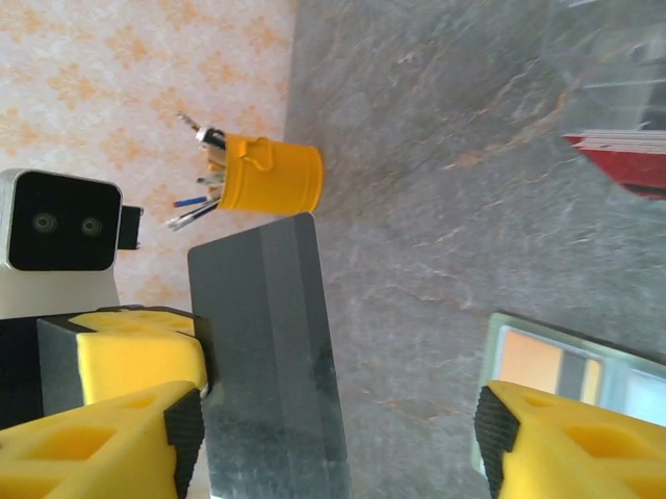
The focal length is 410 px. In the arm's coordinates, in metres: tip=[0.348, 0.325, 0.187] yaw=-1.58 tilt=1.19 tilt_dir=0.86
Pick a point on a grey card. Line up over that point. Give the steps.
Grey card: pixel (273, 343)
Where the gripper would land: right of the image
Error right in the image: about -0.022 m
Error up in the image: about 0.012 m
Image right, in the arm's axes = (cos(yaw), sin(yaw)) = (cos(-1.58), sin(-1.58)) = (-0.009, -1.000)
Image up, in the arm's axes = (-sin(yaw), cos(yaw)) = (1.000, -0.009)
Move = error right * image right + error up * image up = -0.022 * (-0.009, -1.000) + 0.012 * (1.000, -0.009) = (0.012, 0.022) m
Goal = tip + move = (0.348, 0.325) + (0.012, 0.022) = (0.360, 0.347) m
Length of the move = sqrt(0.012^2 + 0.022^2) = 0.025 m
Lined up before moving (within 0.02 m)? 0.025 >= 0.02, so no
